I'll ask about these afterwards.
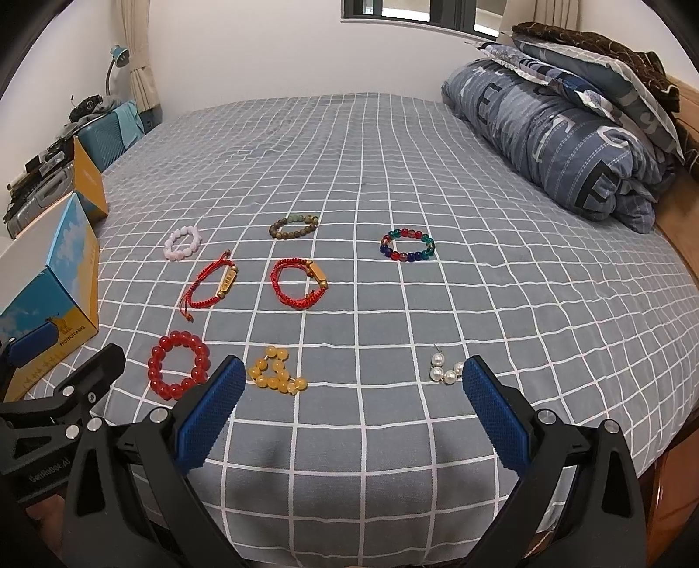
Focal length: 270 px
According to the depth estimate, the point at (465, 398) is 7.5 inches from the camera.
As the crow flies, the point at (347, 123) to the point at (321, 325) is 30.9 inches.
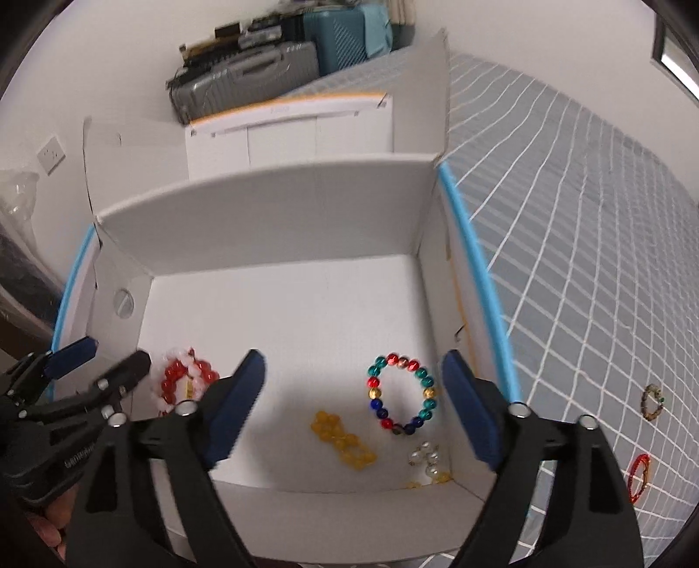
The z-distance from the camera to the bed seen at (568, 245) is 11.6 inches.
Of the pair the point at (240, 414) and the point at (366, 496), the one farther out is the point at (366, 496).
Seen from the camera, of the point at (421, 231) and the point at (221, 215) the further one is the point at (421, 231).
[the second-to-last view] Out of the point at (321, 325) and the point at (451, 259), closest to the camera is the point at (321, 325).
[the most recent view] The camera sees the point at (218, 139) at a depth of 13.5 inches.
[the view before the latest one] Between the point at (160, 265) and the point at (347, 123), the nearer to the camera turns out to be the point at (160, 265).
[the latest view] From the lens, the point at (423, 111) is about 8.0 inches away.
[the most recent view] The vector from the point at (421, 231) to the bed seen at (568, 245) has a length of 9.8 inches.
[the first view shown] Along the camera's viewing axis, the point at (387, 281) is 11.1 inches out.
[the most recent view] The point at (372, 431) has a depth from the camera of 7.6 inches.
